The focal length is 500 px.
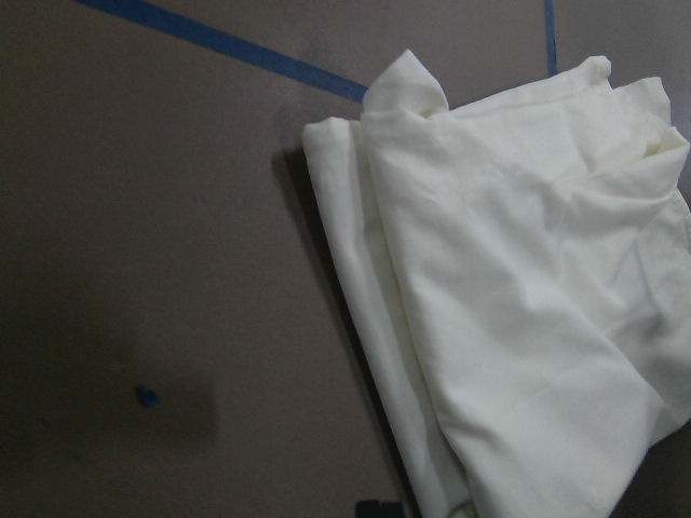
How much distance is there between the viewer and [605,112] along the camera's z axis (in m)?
0.373

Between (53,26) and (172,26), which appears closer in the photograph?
(53,26)

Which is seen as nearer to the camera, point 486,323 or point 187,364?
point 187,364

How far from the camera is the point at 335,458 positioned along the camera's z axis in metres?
0.218

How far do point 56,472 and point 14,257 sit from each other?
7.2 cm

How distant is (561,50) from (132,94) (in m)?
0.302

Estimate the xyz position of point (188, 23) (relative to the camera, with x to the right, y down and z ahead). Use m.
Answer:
(-0.066, -0.100, 0.209)

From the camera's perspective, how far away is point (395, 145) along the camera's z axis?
23.1 cm

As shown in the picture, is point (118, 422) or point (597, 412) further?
point (597, 412)

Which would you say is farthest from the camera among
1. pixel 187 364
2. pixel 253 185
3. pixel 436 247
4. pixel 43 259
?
pixel 436 247

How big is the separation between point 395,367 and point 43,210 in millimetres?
158

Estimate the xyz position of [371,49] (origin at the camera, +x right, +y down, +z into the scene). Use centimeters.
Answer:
(1.3, -11.1, 26.1)

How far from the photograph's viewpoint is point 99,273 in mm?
179

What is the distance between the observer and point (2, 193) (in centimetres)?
16.6

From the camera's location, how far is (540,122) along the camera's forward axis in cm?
32.8

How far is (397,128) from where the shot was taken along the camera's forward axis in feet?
0.756

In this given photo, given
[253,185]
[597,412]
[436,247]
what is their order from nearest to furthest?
[253,185] → [436,247] → [597,412]

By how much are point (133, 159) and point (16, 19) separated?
2.36 inches

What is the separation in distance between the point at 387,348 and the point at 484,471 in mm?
79

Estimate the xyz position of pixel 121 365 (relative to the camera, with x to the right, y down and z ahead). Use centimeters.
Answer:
(-8.0, 3.7, 17.9)

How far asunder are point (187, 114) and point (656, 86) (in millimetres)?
389

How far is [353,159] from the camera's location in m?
0.230

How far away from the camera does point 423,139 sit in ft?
0.773
